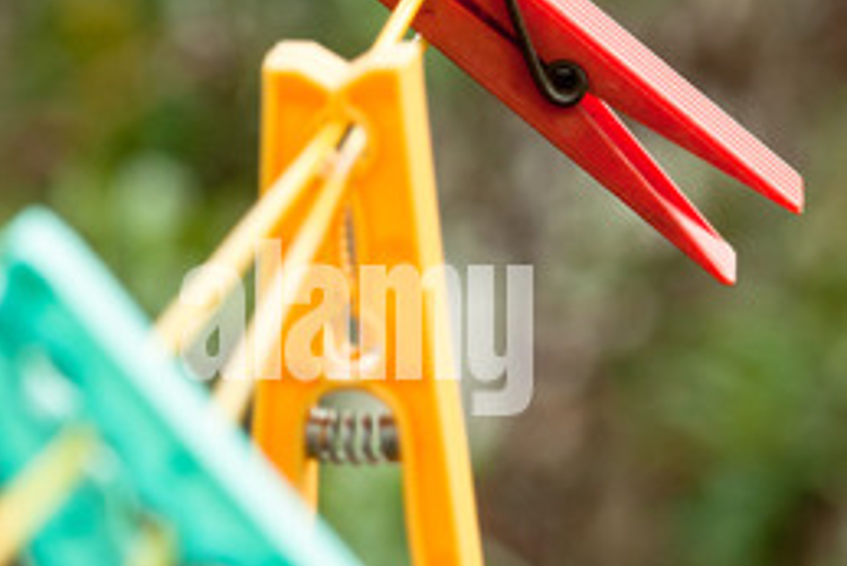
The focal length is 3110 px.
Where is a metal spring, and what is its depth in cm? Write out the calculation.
Location: (351, 436)
Endpoints: (305, 433), (397, 443)
Size in the image = sqrt((397 - 305)^2 + (443 - 433)^2) = 93 px
True size: about 1.0 cm
Distance = focal length * true size / size in the image = 3110 * 1.0 / 93 = 33.4 cm
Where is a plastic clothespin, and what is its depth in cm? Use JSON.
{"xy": [217, 518], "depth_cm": 29.4}
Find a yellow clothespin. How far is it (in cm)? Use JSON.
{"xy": [374, 364], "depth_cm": 34.6}
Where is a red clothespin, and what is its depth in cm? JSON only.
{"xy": [534, 44], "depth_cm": 35.5}
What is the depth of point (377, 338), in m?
0.35
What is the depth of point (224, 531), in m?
0.29
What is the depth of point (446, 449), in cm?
34.2
